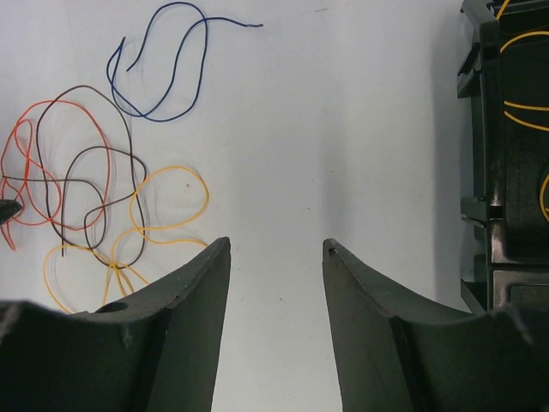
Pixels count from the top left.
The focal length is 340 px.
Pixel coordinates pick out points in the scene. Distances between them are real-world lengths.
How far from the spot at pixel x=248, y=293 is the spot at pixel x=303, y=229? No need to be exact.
~8 cm

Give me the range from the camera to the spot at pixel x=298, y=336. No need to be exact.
~30 cm

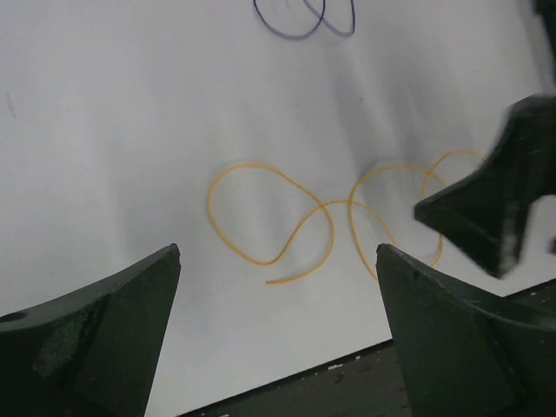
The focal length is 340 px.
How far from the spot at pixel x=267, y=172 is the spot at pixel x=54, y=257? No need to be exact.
~20 cm

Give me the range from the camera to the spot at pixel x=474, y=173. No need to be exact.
~20 cm

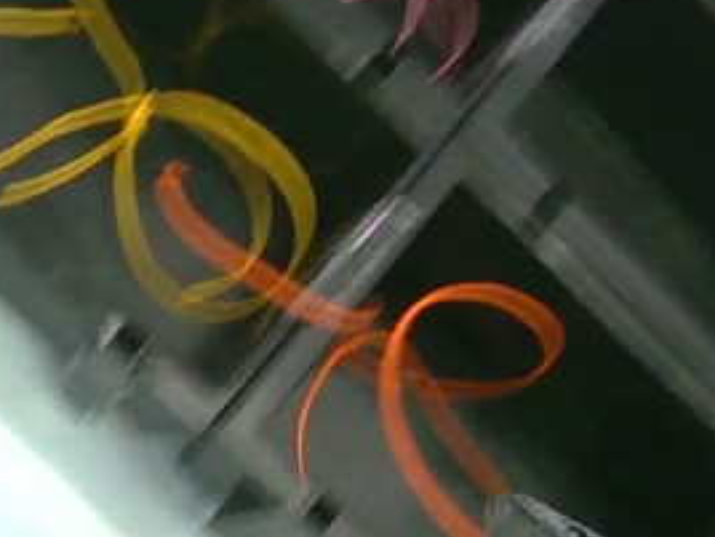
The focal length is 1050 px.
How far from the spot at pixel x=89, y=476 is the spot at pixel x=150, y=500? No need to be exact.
~2 cm

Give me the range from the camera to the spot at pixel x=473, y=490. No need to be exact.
~37 cm

